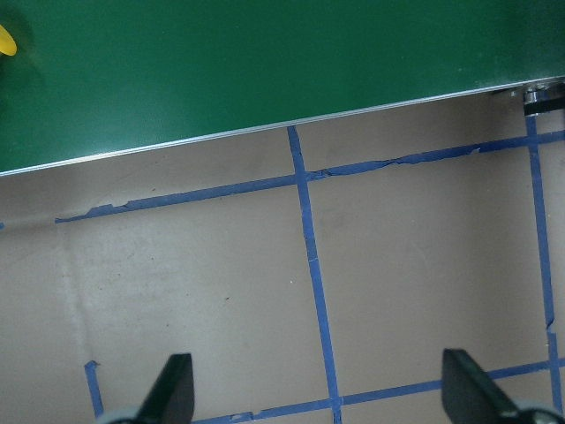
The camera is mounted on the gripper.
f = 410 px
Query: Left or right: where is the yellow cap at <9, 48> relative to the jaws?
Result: Pretty sure it's left.
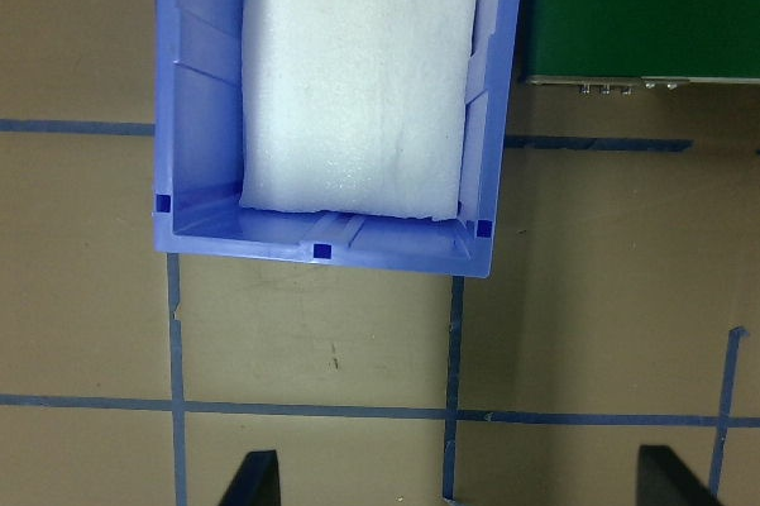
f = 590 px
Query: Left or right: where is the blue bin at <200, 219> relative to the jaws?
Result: Pretty sure it's left.
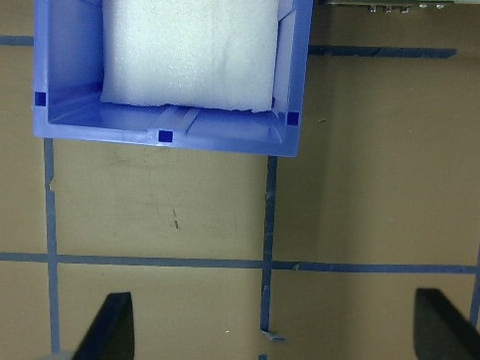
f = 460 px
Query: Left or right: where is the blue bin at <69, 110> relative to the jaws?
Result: Pretty sure it's left.
